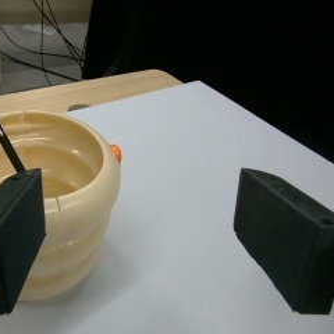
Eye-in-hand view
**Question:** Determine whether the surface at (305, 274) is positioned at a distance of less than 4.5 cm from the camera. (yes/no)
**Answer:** No

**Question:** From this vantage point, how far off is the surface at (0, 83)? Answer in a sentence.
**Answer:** The camera is 159.1 cm from the surface at (0, 83).

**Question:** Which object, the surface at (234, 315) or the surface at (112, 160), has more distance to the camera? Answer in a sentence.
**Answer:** The farther one is the surface at (234, 315).

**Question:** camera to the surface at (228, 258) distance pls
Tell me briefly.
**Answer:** Approximately 28.9 cm.

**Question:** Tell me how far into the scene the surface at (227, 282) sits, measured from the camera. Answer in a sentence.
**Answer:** The surface at (227, 282) sits about 27.0 cm away.

